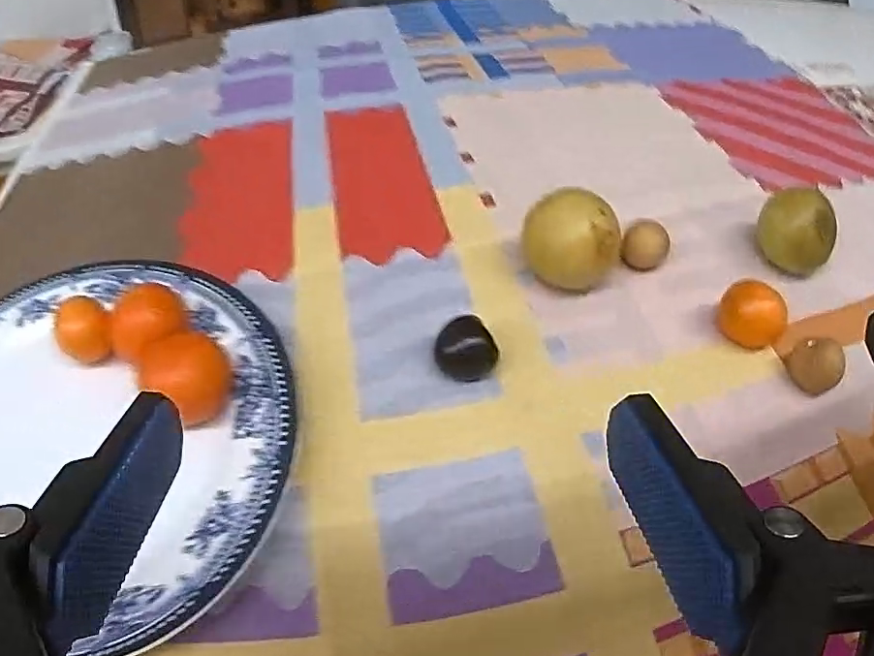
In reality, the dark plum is 1.0 in wide.
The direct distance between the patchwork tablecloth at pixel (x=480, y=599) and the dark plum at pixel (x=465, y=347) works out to 4.0 in.
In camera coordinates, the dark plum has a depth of 9.4 in.
